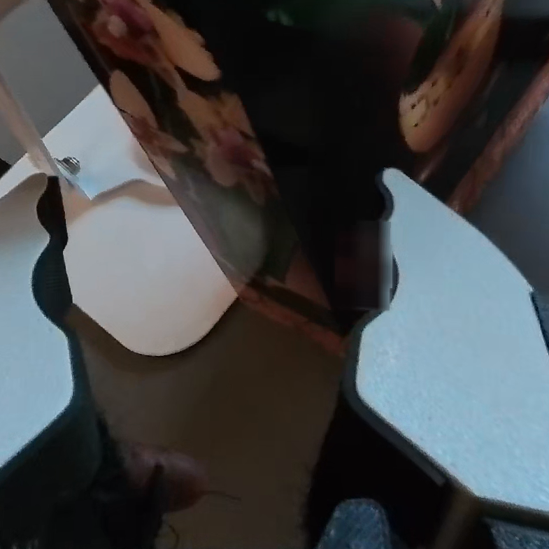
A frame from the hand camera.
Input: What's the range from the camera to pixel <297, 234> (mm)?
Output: 152 millimetres
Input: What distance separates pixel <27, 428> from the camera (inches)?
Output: 2.7 inches
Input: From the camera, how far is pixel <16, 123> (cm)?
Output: 22.1 centimetres
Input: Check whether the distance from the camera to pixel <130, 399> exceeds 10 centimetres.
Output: yes
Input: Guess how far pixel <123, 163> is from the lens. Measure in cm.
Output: 29.7 centimetres
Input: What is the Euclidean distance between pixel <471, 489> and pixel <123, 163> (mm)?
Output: 266 millimetres
